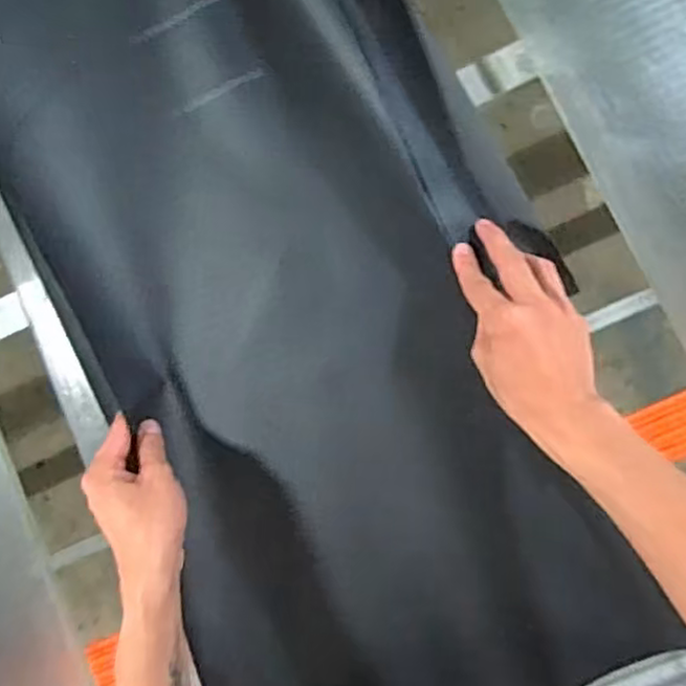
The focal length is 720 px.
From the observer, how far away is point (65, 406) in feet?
2.17

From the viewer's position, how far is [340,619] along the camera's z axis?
655 mm

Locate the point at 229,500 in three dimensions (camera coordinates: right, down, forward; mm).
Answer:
(-103, 134, 648)

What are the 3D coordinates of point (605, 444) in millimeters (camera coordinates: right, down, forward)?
(172, 63, 501)

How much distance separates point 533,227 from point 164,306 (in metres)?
0.33

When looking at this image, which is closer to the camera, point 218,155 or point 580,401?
point 580,401

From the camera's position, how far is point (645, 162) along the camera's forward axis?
2.018 feet

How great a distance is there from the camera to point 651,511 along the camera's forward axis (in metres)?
0.47

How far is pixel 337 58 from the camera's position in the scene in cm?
61.6

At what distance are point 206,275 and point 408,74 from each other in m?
0.25

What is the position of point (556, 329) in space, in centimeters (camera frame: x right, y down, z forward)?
(14.9, -1.4, 52.2)

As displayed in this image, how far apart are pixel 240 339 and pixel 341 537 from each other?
0.643 ft

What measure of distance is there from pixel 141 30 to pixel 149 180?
0.472 feet

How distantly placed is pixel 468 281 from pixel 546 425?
4.91 inches

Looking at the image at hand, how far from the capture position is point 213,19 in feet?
2.06

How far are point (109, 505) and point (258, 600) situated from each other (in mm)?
174

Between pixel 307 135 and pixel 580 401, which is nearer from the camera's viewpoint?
pixel 580 401

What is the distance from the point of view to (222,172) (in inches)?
24.68

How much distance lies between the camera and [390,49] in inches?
23.36

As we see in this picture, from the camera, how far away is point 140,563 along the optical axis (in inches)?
20.54
